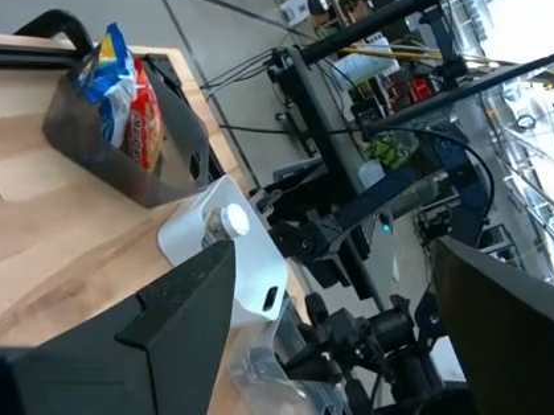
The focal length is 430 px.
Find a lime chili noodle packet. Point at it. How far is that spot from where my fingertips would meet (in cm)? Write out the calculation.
Where the fingertips would meet: pixel (337, 256), depth ≈ 11.0 cm
Lime chili noodle packet: pixel (106, 77), depth ≈ 45.4 cm
Forward = object depth - fingertip depth = 45.4 - 11.0 = 34.4 cm
Right of the fingertips ≈ -21.3 cm
Down from the fingertips ≈ -13.0 cm
Total distance = √(forward² + right² + down²) = √(34.4² + (-21.3)² + (-13.0)²) = 42.5 cm
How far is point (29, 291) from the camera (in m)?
0.382
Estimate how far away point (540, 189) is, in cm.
465.6
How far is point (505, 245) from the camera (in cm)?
480.2
